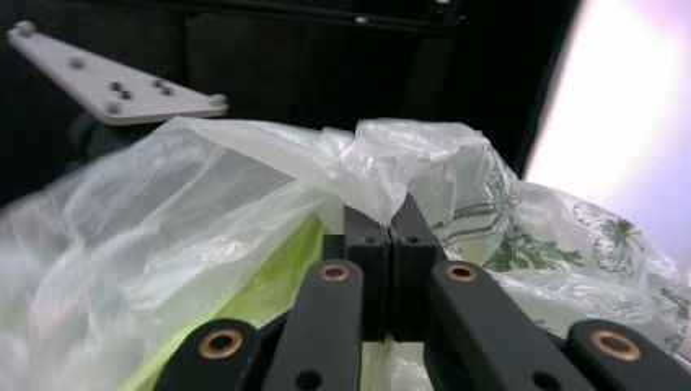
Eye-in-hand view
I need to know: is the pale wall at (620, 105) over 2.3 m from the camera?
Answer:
nope
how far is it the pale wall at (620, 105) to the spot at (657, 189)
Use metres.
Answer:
0.38
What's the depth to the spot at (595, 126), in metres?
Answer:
1.57
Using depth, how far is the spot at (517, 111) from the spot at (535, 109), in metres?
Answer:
0.07
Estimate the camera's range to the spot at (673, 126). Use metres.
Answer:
1.34
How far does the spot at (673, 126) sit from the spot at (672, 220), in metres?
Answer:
0.37
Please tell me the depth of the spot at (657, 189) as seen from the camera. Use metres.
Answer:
1.42
